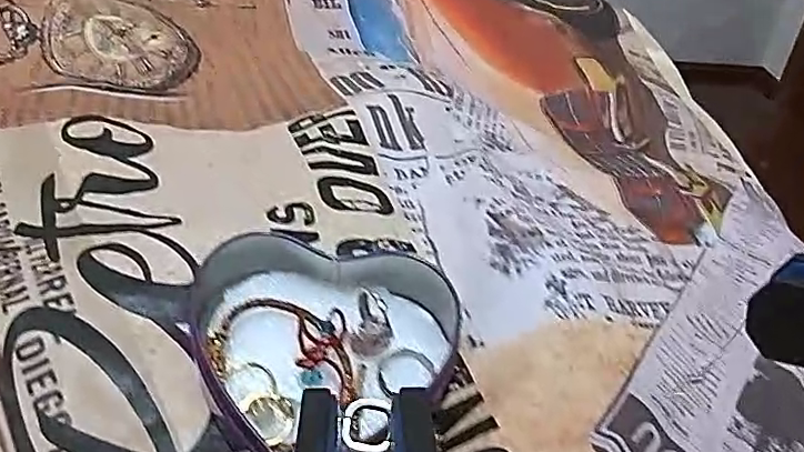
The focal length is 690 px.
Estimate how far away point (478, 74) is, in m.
0.593
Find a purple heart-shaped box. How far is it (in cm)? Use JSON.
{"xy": [247, 258], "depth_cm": 26.2}
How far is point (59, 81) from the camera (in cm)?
43.4
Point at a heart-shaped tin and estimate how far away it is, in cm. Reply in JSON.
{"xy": [284, 318], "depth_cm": 25.2}
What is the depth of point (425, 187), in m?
0.374
